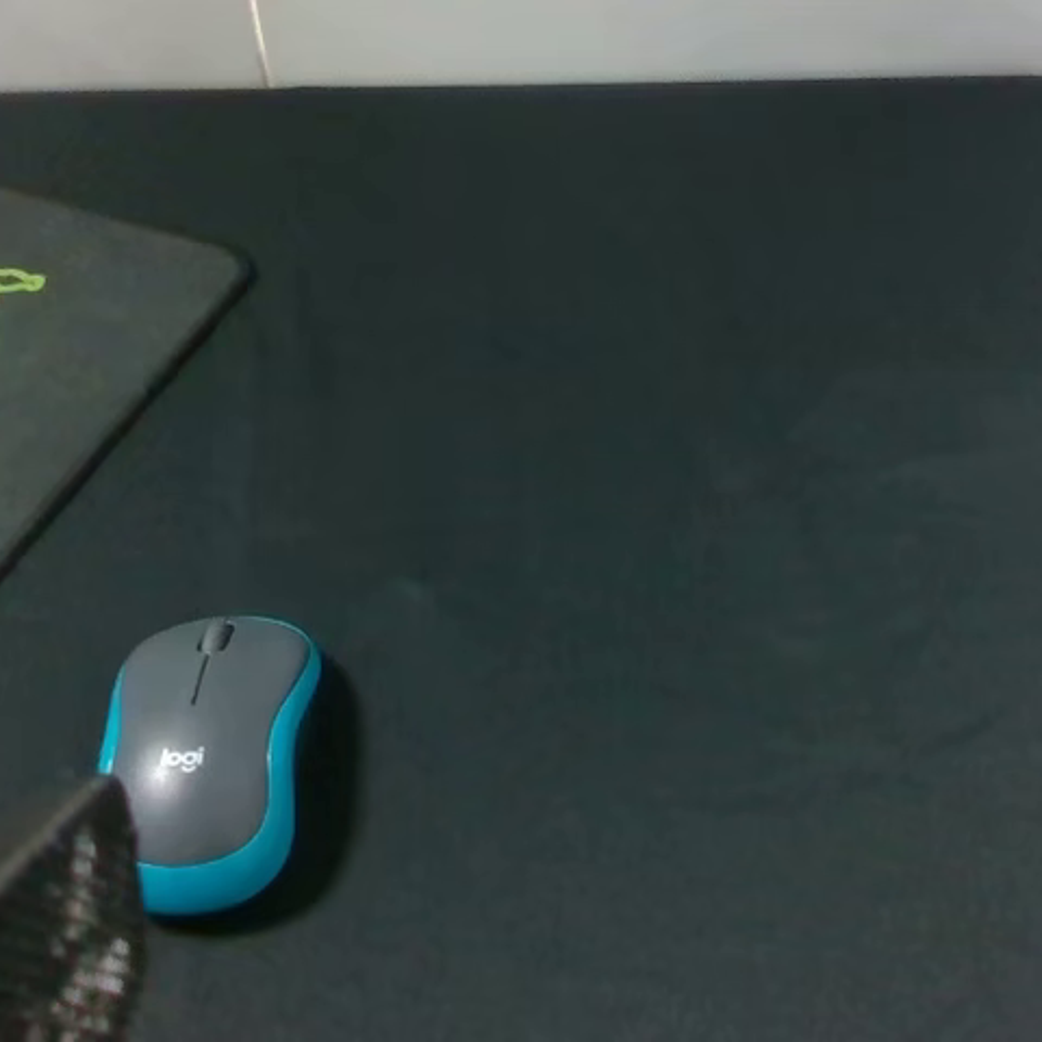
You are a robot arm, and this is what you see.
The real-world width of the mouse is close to 54 millimeters.
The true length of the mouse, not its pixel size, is 87 millimeters.
